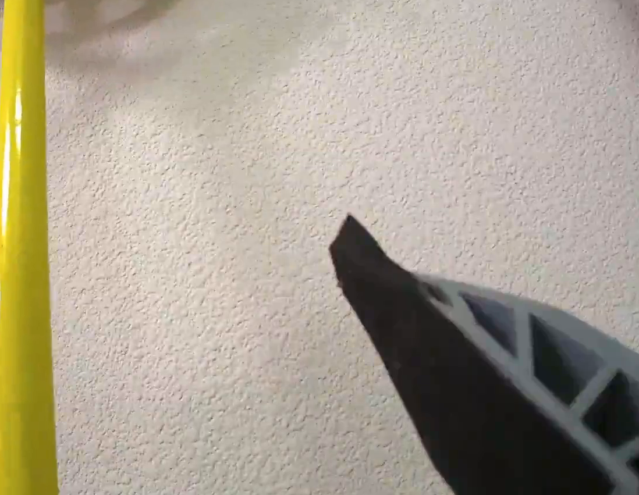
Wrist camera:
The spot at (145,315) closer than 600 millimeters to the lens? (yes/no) Yes
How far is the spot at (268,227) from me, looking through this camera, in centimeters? 34.6 centimeters
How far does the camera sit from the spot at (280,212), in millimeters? 347 millimeters
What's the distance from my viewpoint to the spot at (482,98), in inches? 13.8 inches
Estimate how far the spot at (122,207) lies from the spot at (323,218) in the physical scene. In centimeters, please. 12.8 centimeters
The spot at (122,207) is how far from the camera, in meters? 0.356 meters
